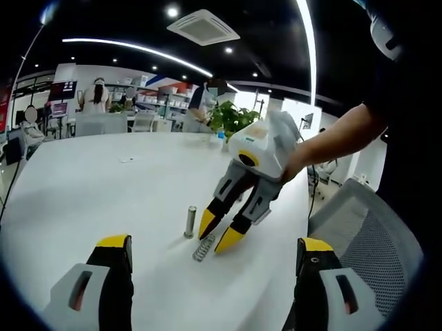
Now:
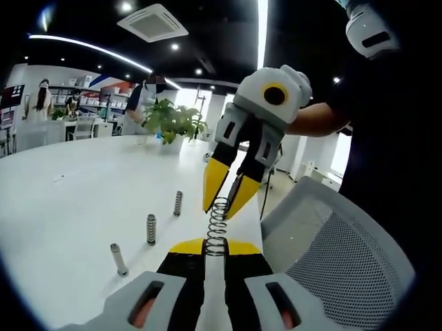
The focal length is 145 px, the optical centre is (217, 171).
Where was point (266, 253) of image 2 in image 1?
hidden
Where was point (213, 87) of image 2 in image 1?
[270, 91]
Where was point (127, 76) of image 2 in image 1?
[184, 77]
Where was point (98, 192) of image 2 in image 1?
[167, 175]
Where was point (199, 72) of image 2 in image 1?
[256, 75]
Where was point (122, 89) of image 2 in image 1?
[180, 90]
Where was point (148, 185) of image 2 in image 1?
[213, 175]
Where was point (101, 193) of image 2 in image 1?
[170, 176]
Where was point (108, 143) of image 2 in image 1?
[171, 137]
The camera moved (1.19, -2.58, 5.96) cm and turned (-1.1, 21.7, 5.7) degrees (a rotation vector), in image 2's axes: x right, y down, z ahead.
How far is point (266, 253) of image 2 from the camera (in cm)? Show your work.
In image 1: hidden, so can't triangulate
Estimated depth ≈ 27.5 cm
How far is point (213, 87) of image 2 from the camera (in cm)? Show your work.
In image 1: (270, 91)
Lens distortion: too large to triangulate
Estimated depth ≈ 489.3 cm
